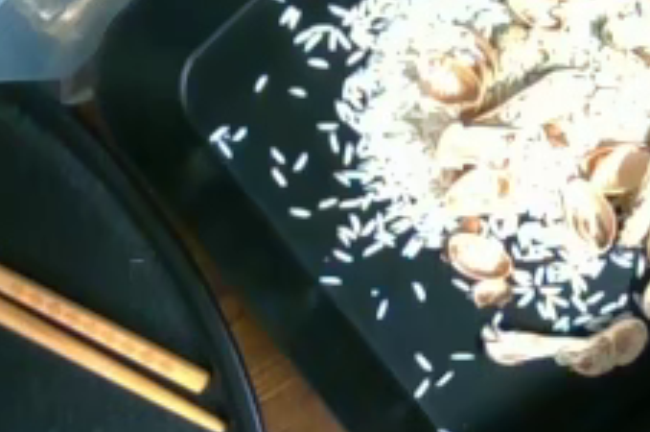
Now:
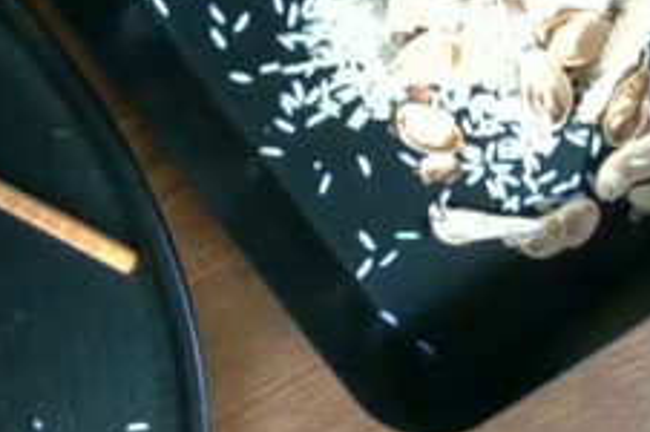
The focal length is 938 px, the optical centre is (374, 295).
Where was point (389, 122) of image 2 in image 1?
[442, 250]
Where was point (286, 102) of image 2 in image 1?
[343, 234]
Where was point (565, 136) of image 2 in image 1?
[610, 259]
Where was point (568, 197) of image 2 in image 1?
[616, 316]
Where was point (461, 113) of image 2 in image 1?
[510, 240]
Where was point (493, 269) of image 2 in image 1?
[546, 387]
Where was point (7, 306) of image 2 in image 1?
[82, 430]
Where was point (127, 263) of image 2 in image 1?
[196, 388]
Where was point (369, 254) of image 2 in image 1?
[426, 375]
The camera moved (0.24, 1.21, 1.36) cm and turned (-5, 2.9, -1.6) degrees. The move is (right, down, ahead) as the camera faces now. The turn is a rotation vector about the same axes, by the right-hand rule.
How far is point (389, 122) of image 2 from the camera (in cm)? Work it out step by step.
In image 1: (442, 250)
Lens distortion: small
Without the rotation = (442, 250) rotated by (5, -2.9, 1.6) degrees = (397, 169)
Shift in y = 169 - 122 = 47 px
Pixels from centre = 169 - 295 = -126 px
Depth = (focal length * move down - pixels from centre * move ahead) / shift = (938 * 1.21 - (-126) * 1.36) / 47 = (1134.98 - (-171.36)) / 47 = 1306.34 / 47 = 27.8 cm
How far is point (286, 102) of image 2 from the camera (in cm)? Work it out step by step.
In image 1: (343, 234)
Lens distortion: small
Without the rotation = (343, 234) rotated by (5, -2.9, 1.6) degrees = (298, 149)
Shift in y = 149 - 102 = 47 px
Pixels from centre = 149 - 295 = -146 px
Depth = (focal length * move down - pixels from centre * move ahead) / shift = (938 * 1.21 - (-146) * 1.36) / 47 = (1134.98 - (-198.56)) / 47 = 1333.54 / 47 = 28.4 cm
